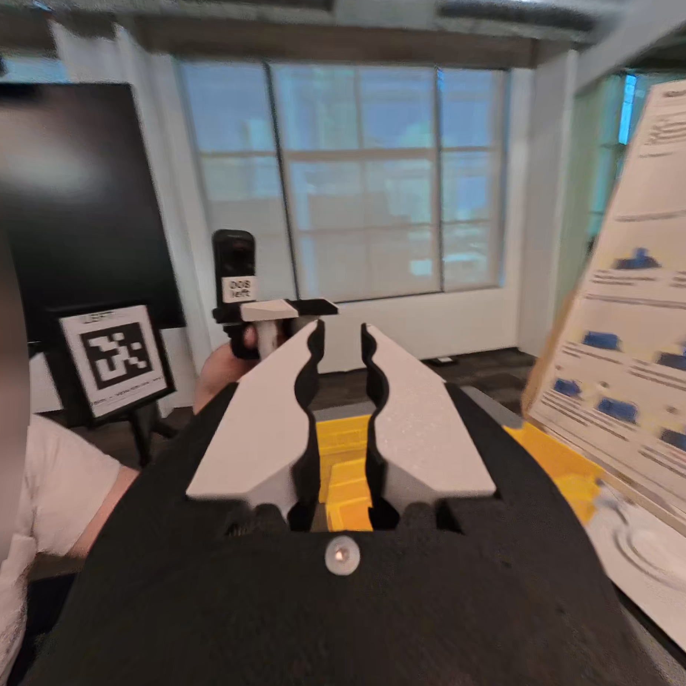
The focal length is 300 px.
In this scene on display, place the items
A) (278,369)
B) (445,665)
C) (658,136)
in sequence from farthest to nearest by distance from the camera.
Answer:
(658,136) → (278,369) → (445,665)

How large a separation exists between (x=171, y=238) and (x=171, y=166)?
645 millimetres

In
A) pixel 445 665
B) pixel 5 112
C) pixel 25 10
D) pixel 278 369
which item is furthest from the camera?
pixel 25 10

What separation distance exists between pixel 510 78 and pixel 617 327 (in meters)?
3.739

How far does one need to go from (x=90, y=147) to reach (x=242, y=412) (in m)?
1.687

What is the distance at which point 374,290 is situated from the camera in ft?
10.287

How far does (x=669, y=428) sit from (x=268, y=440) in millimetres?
417

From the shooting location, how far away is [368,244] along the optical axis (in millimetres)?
3035

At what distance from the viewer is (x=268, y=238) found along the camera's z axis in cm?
285.1

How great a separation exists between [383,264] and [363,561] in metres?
3.199

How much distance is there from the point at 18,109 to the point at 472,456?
187.6cm

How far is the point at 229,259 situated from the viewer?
33.4 centimetres

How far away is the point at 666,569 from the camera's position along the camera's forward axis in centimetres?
34.4

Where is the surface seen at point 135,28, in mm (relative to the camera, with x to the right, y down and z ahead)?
(-1455, -2208, 2146)

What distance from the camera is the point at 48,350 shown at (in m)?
1.364

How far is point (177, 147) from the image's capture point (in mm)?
2491

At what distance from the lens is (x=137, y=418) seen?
886mm

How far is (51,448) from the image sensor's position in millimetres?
360

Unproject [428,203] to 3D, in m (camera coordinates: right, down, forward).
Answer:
(0.865, -1.425, 3.050)

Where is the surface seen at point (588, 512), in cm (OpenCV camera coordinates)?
(26.9, 18.5, 32.1)

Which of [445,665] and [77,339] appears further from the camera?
[77,339]

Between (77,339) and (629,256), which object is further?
(77,339)

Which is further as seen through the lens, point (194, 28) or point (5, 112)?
point (194, 28)
